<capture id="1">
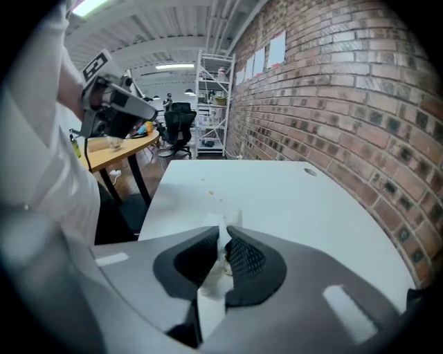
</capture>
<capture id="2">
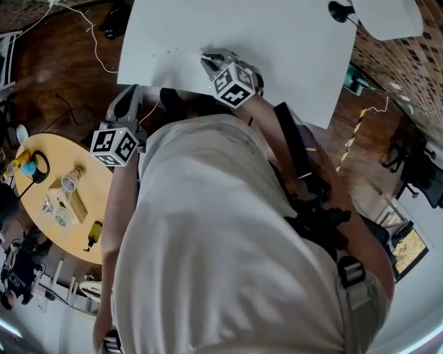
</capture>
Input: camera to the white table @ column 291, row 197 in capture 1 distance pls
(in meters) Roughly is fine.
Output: That's 0.22 meters.
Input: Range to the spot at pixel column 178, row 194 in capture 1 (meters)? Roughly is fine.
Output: Depth: 0.20 meters.
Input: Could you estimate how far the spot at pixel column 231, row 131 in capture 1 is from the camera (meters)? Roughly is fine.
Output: It's about 1.70 meters away.
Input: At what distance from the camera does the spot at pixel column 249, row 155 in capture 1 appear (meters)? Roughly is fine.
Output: Maybe 1.09 meters.
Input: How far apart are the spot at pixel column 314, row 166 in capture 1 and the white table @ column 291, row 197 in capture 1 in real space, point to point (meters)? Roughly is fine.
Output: approx 0.34 meters
